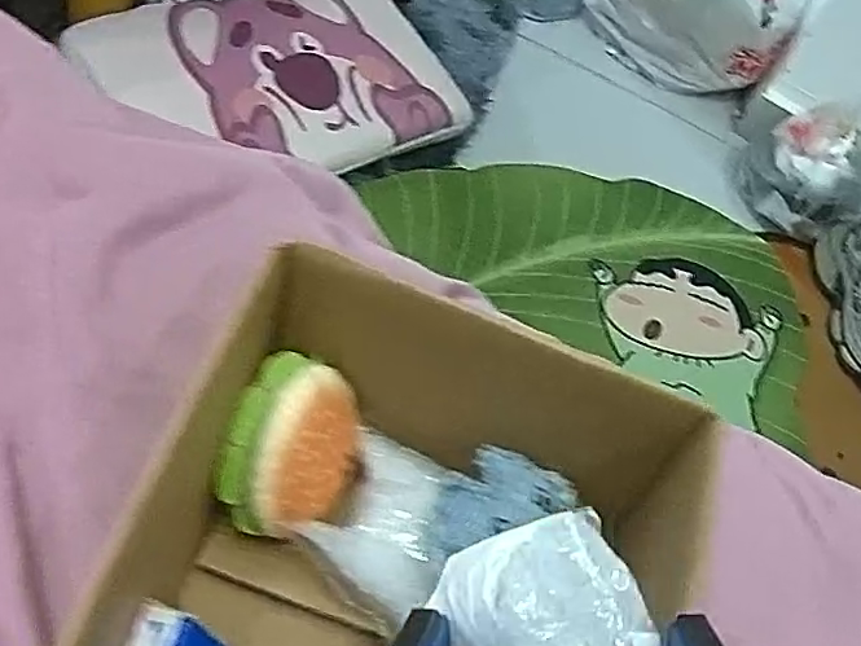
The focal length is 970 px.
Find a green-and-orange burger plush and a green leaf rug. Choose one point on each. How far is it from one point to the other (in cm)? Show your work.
Green-and-orange burger plush: at (295, 449), depth ≈ 30.3 cm
Green leaf rug: at (572, 228), depth ≈ 112.5 cm
Offset across the image ≈ 24.5 cm
Depth offset = 112.5 - 30.3 = 82.2 cm
Total distance = sqrt(offset across the image^2 + depth offset^2) = sqrt(24.5^2 + 82.2^2) = 85.8 cm
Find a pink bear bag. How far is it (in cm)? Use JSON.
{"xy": [288, 74], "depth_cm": 94.2}
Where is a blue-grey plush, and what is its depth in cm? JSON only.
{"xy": [501, 495], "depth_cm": 32.0}
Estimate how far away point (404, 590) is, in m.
0.309
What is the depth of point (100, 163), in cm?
37.2
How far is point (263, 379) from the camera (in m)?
0.305
